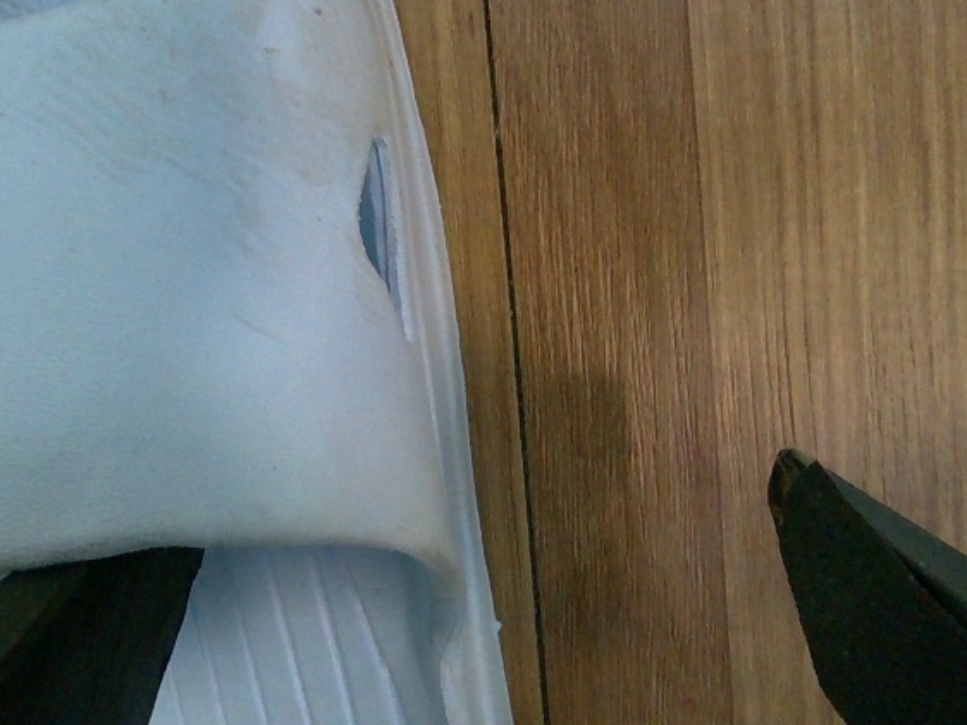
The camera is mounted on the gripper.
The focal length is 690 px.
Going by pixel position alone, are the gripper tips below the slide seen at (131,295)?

yes

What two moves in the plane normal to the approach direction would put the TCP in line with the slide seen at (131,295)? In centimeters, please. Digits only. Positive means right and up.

-4.0, 3.5

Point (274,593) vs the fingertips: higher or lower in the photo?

lower

